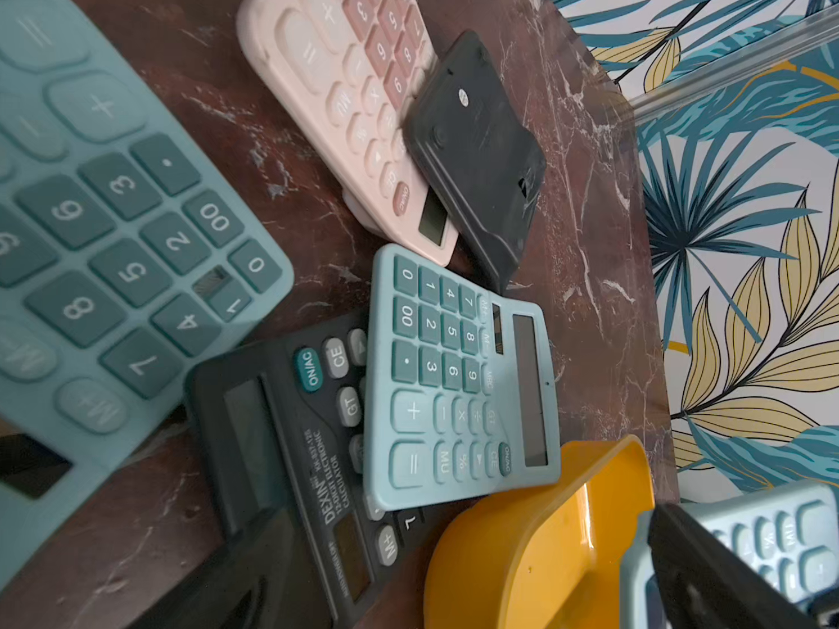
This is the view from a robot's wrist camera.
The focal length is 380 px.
In image coordinates, must the pink calculator @ (332, 35) move up or down to reach the black calculator @ (273, 398)? -> down
Holding the gripper in place, would the pink calculator @ (332, 35) need a rightward shift to come in line with it? -> yes
Assuming the camera doesn't move, which way should the black calculator @ (273, 398) be pushed sideways so it sits in the horizontal centre of the image? -> right
